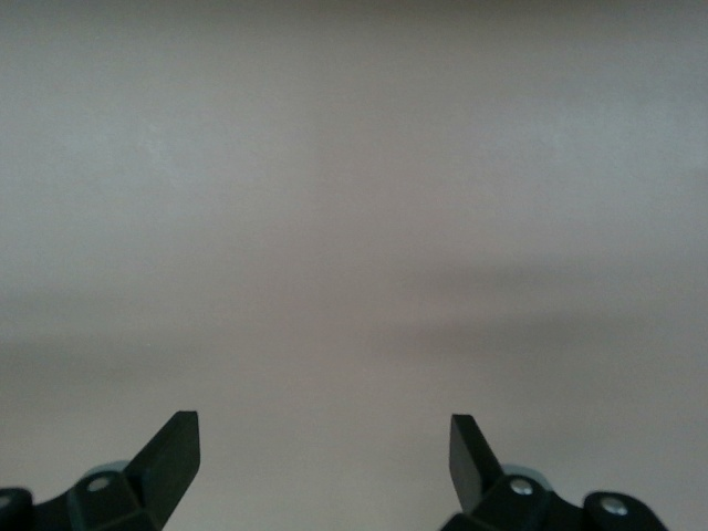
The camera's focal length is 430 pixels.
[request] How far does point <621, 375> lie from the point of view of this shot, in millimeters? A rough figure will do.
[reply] around 565 mm
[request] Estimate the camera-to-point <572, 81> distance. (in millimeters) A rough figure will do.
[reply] around 503 mm
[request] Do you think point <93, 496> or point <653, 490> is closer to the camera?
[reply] point <93, 496>
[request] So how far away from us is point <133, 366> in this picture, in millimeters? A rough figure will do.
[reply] around 547 mm
